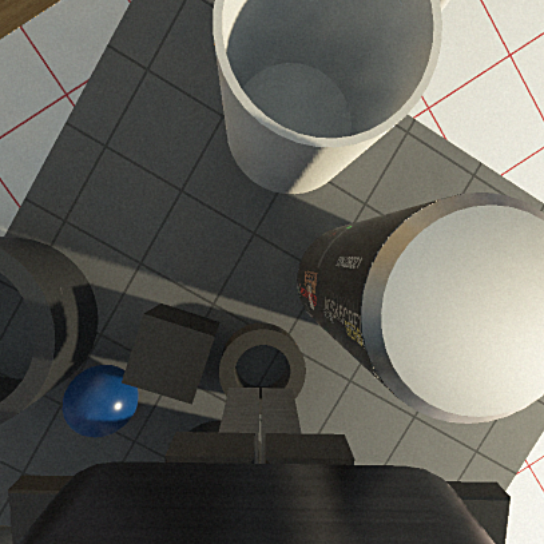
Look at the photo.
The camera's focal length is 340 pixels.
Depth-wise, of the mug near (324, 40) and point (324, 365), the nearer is the mug near (324, 40).
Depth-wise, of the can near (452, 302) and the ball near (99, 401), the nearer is the can.
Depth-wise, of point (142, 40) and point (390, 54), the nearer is point (390, 54).
